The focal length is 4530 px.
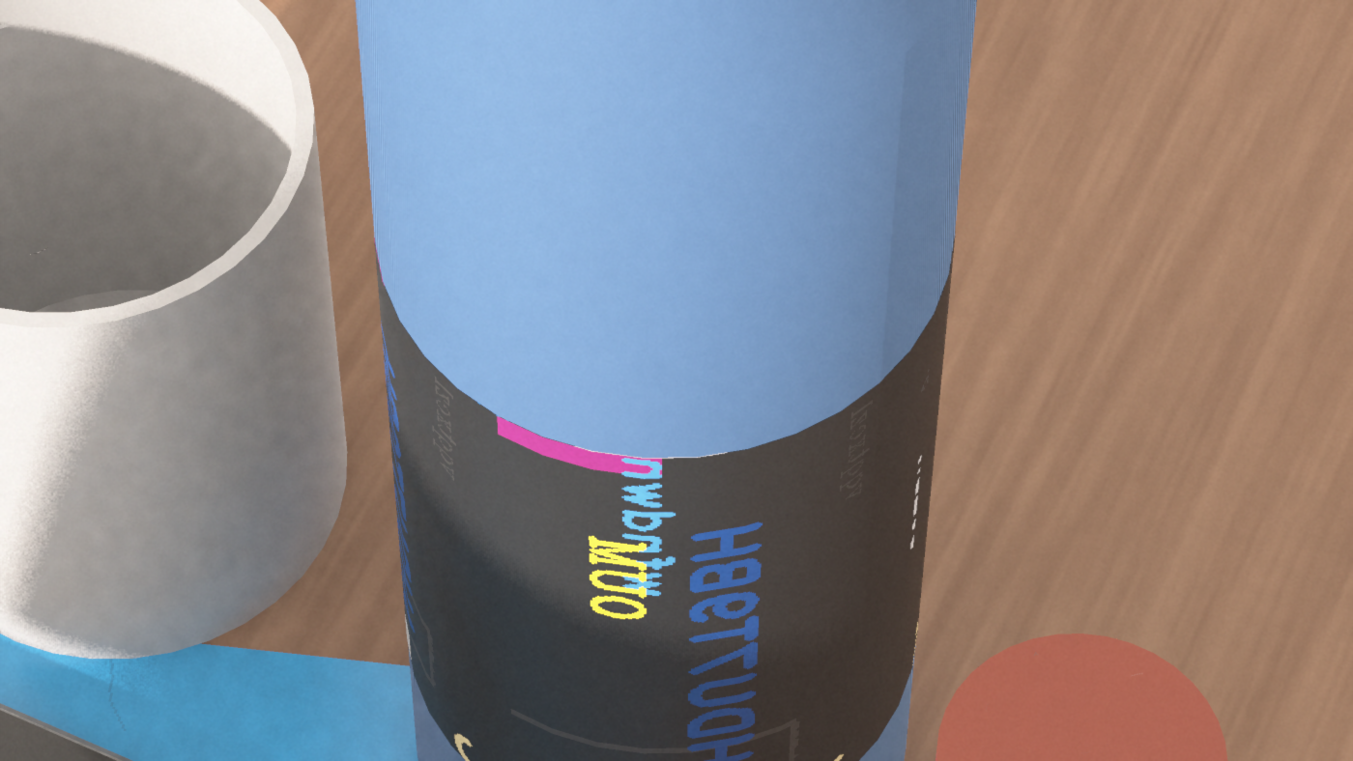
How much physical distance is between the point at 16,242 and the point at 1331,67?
26.3 cm

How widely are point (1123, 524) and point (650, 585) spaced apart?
173mm

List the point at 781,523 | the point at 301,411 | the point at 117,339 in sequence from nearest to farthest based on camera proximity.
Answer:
the point at 781,523, the point at 117,339, the point at 301,411

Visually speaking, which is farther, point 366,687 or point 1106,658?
point 366,687

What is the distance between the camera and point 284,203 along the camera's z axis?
0.752m

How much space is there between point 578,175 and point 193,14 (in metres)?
0.197

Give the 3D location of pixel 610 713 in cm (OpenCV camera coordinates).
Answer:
(-1.1, 5.3, 72.4)

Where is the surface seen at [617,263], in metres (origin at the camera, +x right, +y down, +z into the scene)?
(-0.008, -0.016, 0.624)

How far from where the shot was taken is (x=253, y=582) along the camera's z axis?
0.820m

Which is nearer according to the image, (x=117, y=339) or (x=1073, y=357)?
(x=117, y=339)

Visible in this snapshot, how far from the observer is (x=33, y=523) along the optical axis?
0.788 m

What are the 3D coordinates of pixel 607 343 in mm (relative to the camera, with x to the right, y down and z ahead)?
(-10, -5, 640)

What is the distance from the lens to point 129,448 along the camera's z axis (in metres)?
0.769

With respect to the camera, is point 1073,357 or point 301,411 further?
point 1073,357

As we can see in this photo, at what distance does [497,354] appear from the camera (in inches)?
25.73

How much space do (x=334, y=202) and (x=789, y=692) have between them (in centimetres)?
19.6

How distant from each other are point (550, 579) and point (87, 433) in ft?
0.348

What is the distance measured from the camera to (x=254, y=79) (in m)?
0.791

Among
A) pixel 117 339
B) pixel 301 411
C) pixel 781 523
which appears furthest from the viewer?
pixel 301 411

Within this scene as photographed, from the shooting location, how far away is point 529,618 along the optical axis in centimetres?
70.9

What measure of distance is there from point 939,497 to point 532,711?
137 millimetres

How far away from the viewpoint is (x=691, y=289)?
0.628 metres

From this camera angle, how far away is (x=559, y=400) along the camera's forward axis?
2.150 ft
